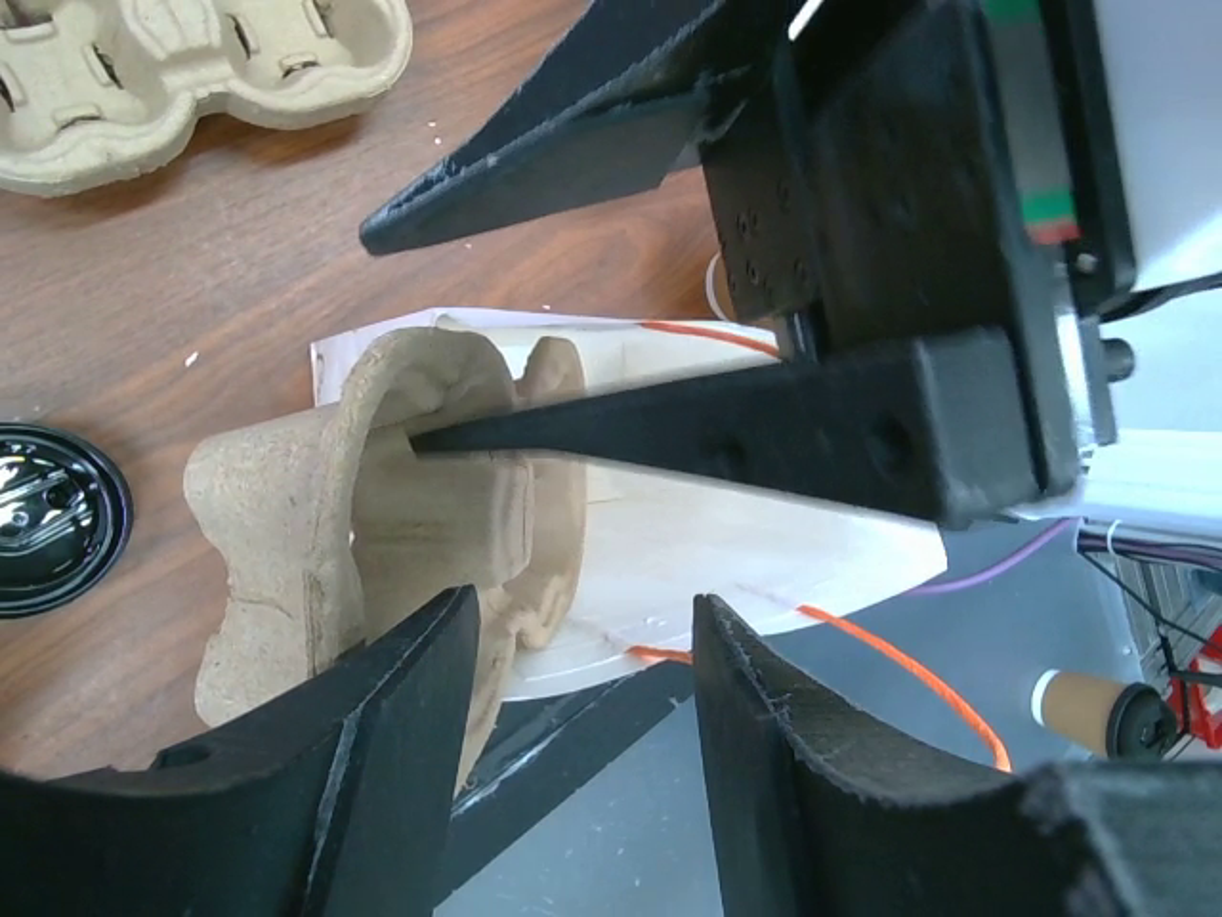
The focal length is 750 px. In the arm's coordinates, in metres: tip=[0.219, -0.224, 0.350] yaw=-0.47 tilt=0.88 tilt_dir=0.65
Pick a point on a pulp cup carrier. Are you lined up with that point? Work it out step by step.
Pulp cup carrier: at (325, 535)
Spot straight below the gripper: (499, 546)
Offset right in the image ≈ -0.048 m
Offset up in the image ≈ 0.014 m
Image right, in the arm's axes = (cos(yaw), sin(yaw)) = (cos(-0.47), sin(-0.47)) = (0.892, -0.453)
Image up, in the arm's axes = (-sin(yaw), cos(yaw)) = (0.453, 0.892)
Move = offset right × image right + offset up × image up = -0.048 × (0.892, -0.453) + 0.014 × (0.453, 0.892) = (-0.036, 0.034) m
Goal = tip + move = (0.219, -0.224) + (-0.036, 0.034) = (0.183, -0.190) m
Length of the move = √((-0.036)² + 0.034²) = 0.050 m
Lined up (within 0.02 m)? 0.050 ≥ 0.02, so no
